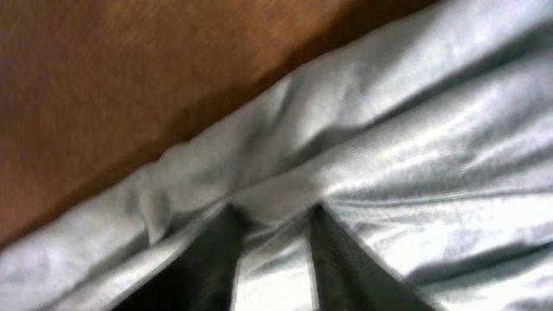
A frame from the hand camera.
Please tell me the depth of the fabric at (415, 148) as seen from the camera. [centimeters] Around 7.5 cm.
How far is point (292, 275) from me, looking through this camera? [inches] Depth: 4.3 in.
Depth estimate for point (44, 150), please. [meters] About 0.102 m from the camera.
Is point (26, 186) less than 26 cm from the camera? Yep.
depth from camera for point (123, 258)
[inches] It's 4.8 in away.
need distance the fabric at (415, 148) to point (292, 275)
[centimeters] 6.7 cm
